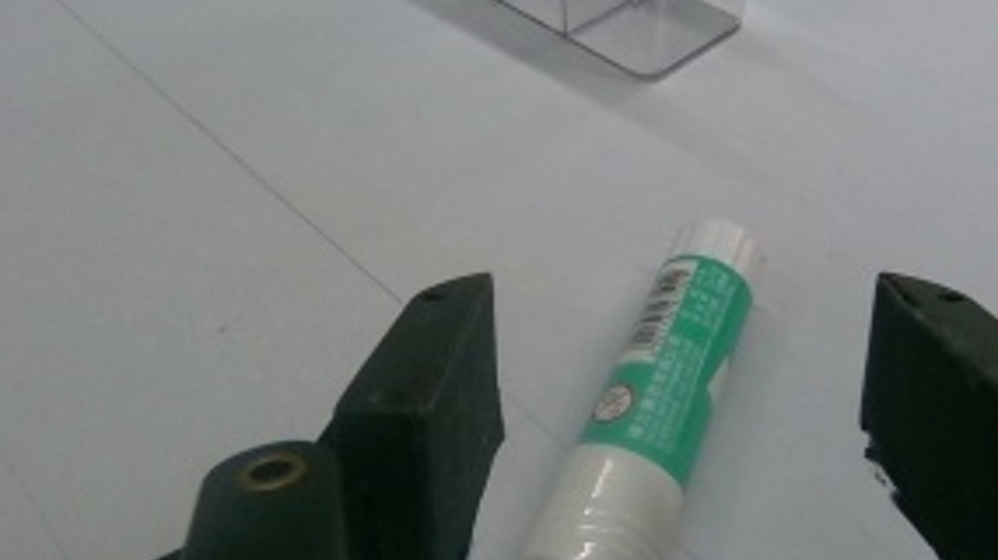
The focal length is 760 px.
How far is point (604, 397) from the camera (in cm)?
16.2
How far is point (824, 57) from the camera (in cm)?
28.5
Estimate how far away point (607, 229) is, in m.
0.226
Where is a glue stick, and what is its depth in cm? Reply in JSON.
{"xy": [604, 537], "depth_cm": 14.1}
